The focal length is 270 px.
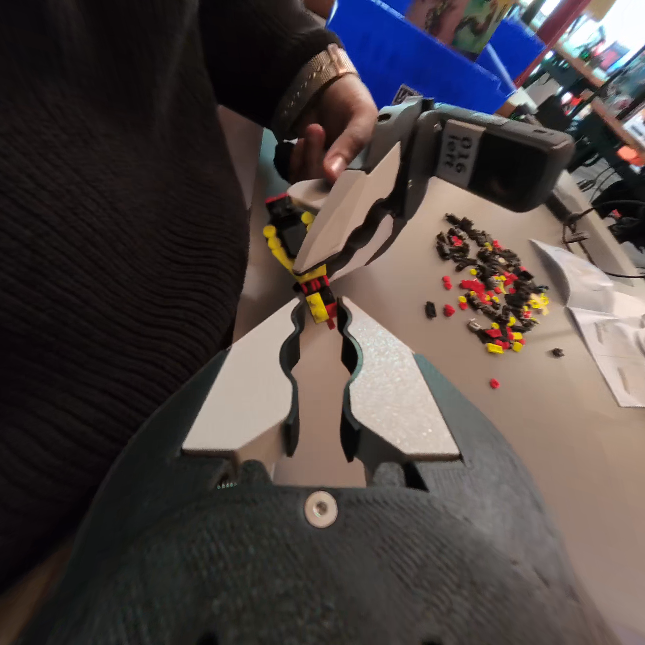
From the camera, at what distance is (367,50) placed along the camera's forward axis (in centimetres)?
38.8

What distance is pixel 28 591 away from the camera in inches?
4.73

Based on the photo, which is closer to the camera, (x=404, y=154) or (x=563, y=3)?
(x=404, y=154)

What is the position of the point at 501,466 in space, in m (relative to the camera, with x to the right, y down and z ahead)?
(0.040, 0.032, 0.061)

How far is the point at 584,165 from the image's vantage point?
7.737 ft

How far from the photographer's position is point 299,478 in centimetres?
16.3

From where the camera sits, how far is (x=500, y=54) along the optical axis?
0.64 meters

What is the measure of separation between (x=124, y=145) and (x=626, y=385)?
0.55 metres

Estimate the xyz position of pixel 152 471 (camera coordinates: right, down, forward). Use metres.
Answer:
(-0.037, 0.033, 0.059)

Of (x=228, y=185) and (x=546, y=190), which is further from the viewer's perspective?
(x=228, y=185)

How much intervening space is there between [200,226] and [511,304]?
0.34 meters

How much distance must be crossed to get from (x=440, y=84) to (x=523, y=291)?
13.29 inches

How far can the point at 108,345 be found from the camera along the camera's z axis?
0.12 metres

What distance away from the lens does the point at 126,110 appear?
0.14 metres

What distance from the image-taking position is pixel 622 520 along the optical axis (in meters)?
0.24

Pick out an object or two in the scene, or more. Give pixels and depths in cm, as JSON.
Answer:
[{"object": "lego", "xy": [315, 296], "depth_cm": 15.3}, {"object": "table", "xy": [443, 403], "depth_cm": 7.5}]

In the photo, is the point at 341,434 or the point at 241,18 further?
the point at 241,18

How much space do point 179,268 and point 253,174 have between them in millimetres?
165
